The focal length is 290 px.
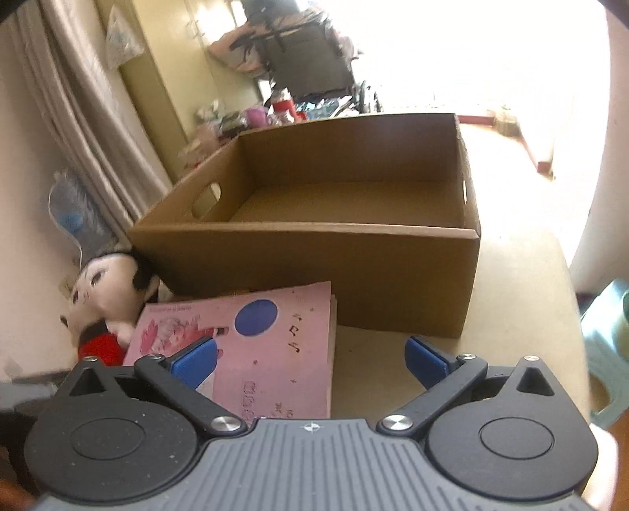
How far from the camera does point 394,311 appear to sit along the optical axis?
0.751ft

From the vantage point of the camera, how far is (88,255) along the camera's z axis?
0.965 m

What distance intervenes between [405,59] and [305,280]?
2.327 metres

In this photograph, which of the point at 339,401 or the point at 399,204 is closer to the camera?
the point at 339,401

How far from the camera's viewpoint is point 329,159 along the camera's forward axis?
44.4 cm

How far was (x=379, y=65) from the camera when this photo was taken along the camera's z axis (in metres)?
1.848

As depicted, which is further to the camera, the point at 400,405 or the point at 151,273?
the point at 151,273

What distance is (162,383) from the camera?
0.228 feet

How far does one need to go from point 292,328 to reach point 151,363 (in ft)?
0.370

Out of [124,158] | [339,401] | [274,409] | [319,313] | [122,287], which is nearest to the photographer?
[274,409]

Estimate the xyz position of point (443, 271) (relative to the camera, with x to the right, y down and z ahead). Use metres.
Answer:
(0.087, 0.001, 0.177)

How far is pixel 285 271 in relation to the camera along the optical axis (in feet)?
0.784

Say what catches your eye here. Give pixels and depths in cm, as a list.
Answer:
- cardboard box (315,271): 22.7 cm
- pale counter (523,299): 22.8 cm

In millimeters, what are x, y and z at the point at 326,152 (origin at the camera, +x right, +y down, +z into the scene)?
(26, -183, 437)

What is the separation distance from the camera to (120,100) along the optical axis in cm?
97.5

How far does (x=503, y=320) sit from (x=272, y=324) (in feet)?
0.662

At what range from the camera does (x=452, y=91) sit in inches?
70.87

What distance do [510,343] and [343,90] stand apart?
145.7cm
